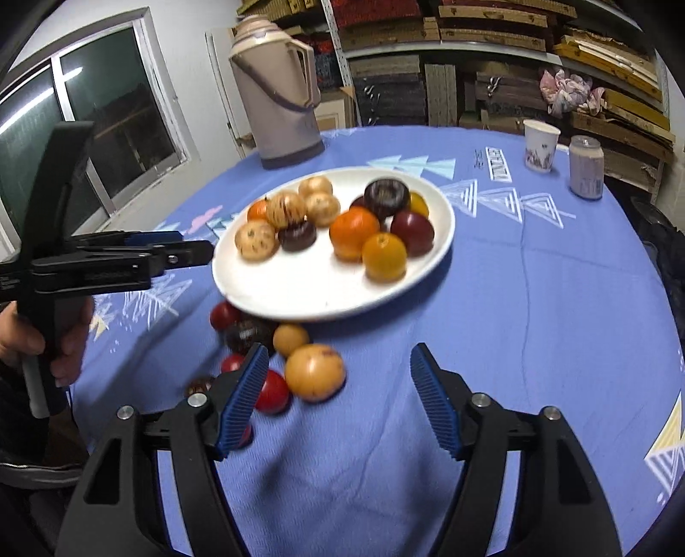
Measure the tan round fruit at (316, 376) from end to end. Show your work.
Actual span ≈ 3.9 cm
Endpoints: (300, 346), (329, 398)
Span in pixels = sqrt((329 - 300)^2 + (398 - 346)^2) = 60 px
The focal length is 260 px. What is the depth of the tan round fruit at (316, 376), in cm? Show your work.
Distance = focal length * actual span / span in pixels = 260 * 3.9 / 60 = 16.9 cm
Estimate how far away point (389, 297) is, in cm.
17.6
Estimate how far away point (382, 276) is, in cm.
21.1
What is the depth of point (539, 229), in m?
0.236
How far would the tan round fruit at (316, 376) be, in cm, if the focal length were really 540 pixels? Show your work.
Distance = focal length * actual span / span in pixels = 540 * 3.9 / 60 = 35.1 cm
